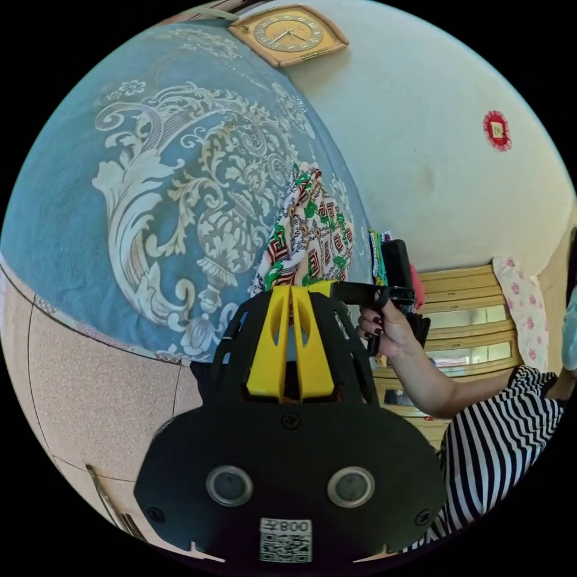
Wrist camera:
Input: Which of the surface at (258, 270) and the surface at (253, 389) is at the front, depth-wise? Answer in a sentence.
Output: The surface at (253, 389) is nearer.
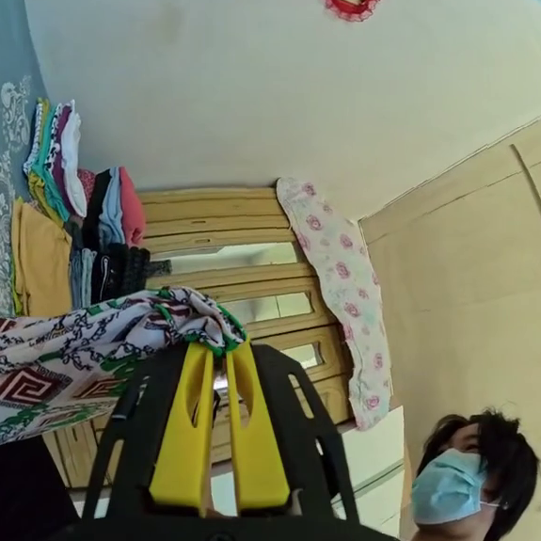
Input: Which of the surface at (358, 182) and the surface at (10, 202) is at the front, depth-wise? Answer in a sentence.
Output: The surface at (10, 202) is nearer.
